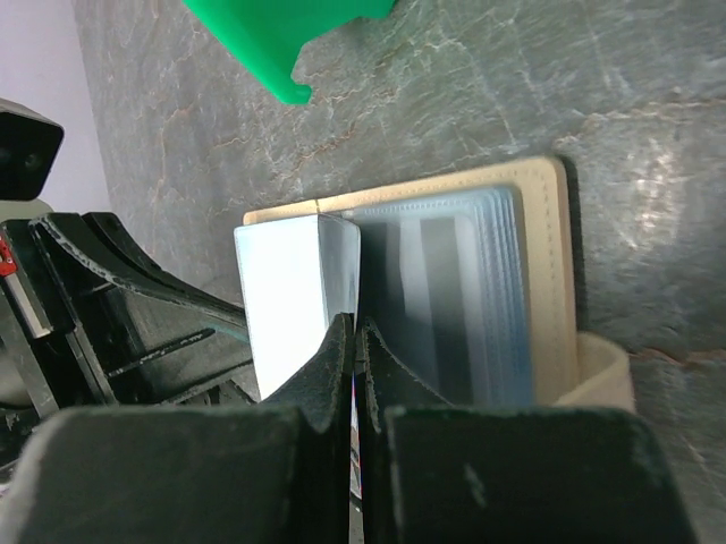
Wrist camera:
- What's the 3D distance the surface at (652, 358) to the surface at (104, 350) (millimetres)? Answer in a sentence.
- I get 204 mm.
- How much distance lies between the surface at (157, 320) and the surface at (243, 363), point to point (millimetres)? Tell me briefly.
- approx 44 mm
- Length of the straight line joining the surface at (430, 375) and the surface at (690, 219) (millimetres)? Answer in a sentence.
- I get 83 mm.
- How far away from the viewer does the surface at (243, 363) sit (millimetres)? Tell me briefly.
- Somewhere near 211 mm.
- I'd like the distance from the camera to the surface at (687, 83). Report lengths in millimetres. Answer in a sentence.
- The camera is 78 mm from the surface at (687, 83).
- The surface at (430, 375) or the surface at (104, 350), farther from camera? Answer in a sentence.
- The more distant is the surface at (104, 350).
